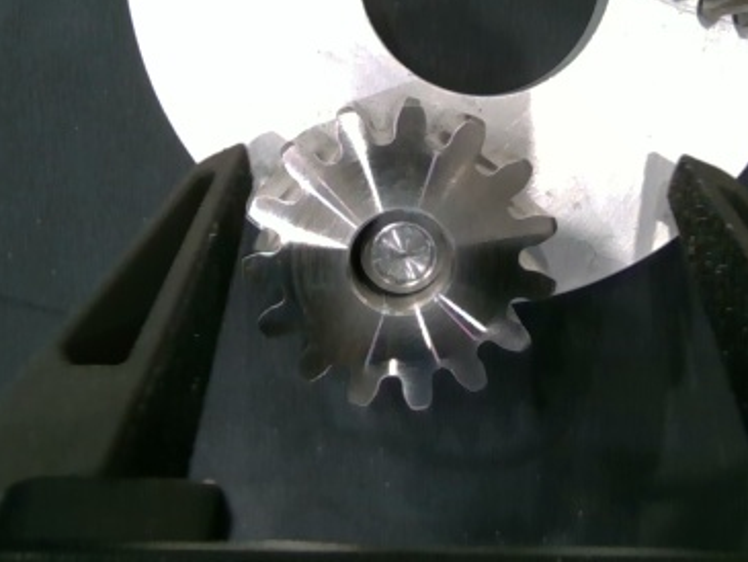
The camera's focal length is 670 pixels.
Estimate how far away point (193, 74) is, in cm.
13.1
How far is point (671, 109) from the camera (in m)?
0.14
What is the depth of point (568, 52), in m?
0.14
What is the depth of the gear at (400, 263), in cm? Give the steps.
Actual span: about 4.4 cm
Edge pixels: (392, 376), (412, 102)
Span in the image = sqrt((412 - 392)^2 + (376 - 102)^2) = 275 px
Depth = focal length * actual span / span in the image = 670 * 4.4 / 275 = 10.7 cm
